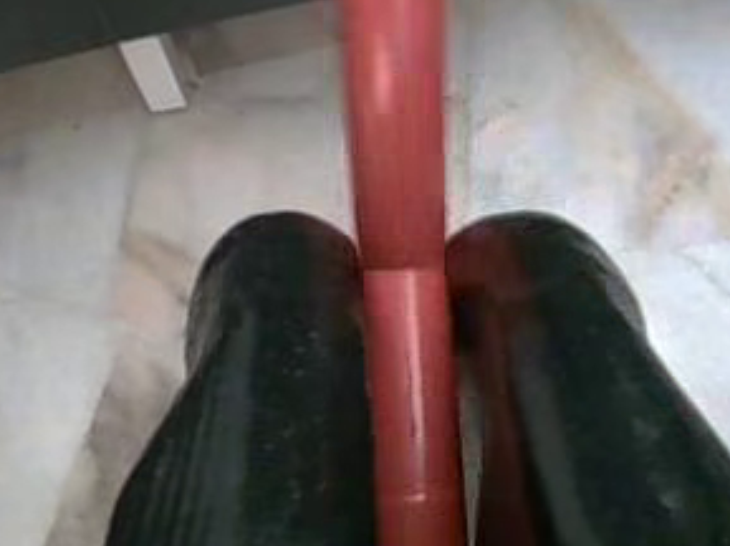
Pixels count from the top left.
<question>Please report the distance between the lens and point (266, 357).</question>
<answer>I'd estimate 7.3 centimetres.</answer>
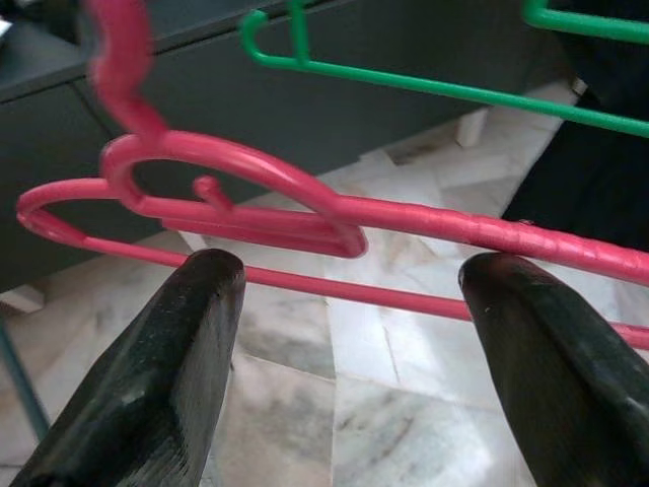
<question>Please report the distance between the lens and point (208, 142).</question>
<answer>I'd estimate 9.2 centimetres.</answer>
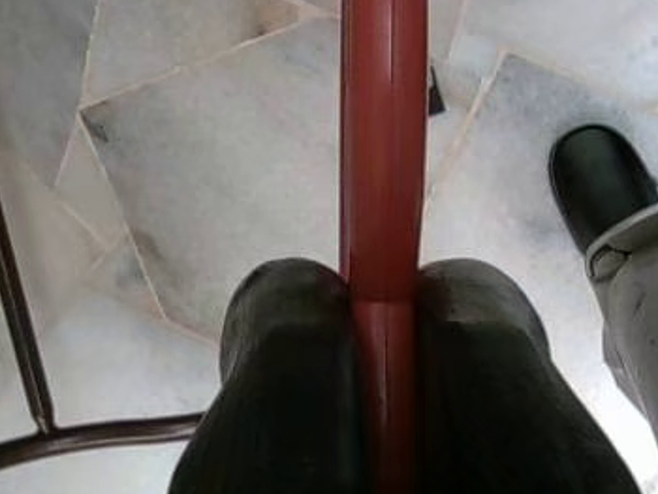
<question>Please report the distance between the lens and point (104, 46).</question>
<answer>I'd estimate 66.0 centimetres.</answer>
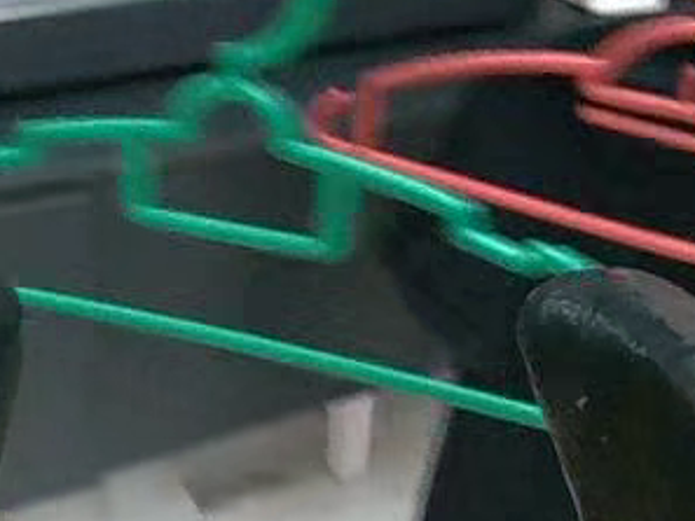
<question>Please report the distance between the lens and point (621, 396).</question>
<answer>I'd estimate 8.6 centimetres.</answer>
